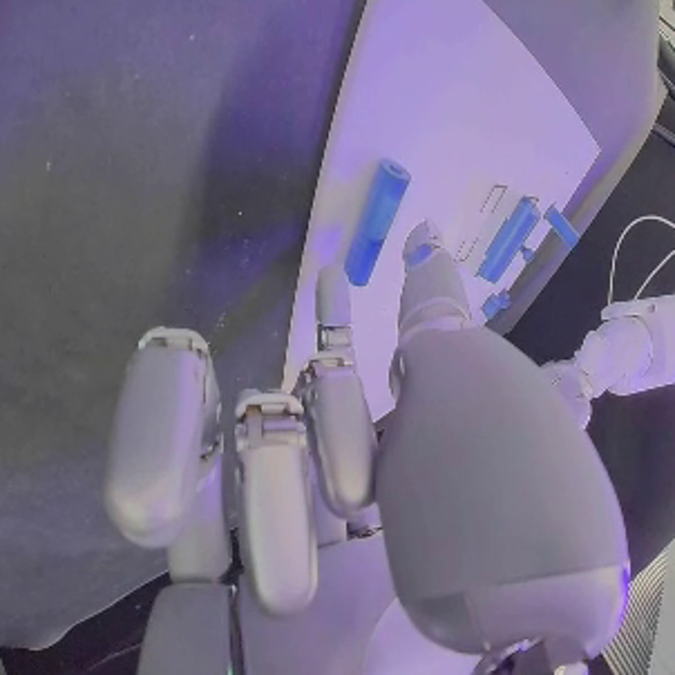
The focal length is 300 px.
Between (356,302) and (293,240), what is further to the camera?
(356,302)

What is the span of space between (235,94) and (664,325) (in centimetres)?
53.1

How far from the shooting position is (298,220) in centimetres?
12.8

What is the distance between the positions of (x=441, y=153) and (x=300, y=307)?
9.8cm

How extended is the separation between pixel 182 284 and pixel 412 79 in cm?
10.9

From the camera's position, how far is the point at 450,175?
15.3 centimetres

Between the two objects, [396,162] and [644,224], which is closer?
[396,162]

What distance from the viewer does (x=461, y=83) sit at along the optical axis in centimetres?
11.1

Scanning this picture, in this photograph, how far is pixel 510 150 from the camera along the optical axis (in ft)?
0.544

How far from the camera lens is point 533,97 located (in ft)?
0.458

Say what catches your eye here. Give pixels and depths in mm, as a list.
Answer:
- peg [376,222]: 125 mm
- board [454,70]: 105 mm

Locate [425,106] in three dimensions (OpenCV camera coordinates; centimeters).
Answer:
(3.5, -8.0, 11.2)

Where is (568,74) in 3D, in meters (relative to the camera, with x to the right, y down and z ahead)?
(0.153, -0.154, 0.141)

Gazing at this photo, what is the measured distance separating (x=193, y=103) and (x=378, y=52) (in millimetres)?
61

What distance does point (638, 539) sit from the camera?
2.182ft

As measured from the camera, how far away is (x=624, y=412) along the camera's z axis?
68.8 centimetres

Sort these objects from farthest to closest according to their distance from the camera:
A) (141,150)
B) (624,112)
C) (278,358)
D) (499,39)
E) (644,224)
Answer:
(644,224)
(624,112)
(278,358)
(499,39)
(141,150)

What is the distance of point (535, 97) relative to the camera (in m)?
0.140
